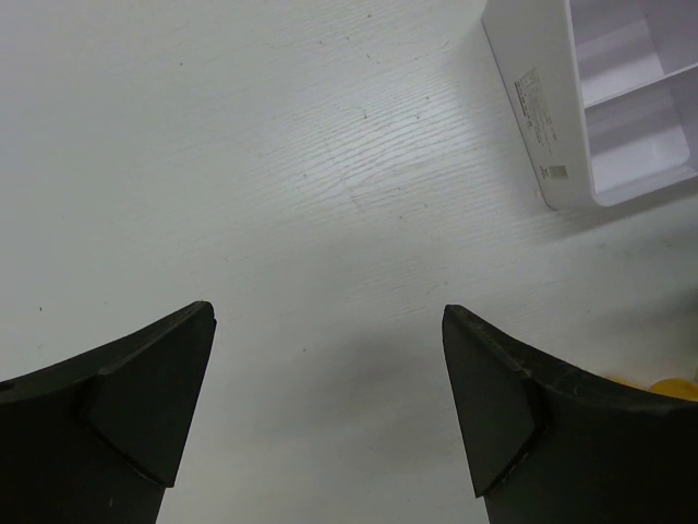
Quick one: the spot at pixel 59,197 nearer the lens than the spot at pixel 634,46?
no
In this photo, does the spot at pixel 394,340 lie less than 40 cm from the point the shot was taken from?
yes
How far does the spot at pixel 293,127 lie from the point of view of this shot?
Depth: 30.2 cm.
